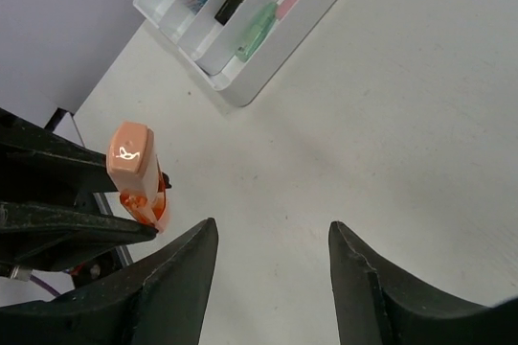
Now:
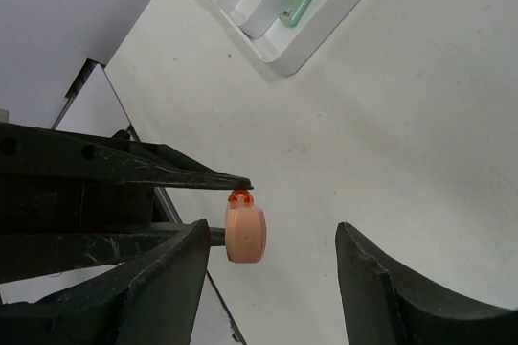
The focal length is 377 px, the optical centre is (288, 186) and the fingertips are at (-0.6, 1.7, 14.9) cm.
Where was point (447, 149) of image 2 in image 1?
[396, 164]
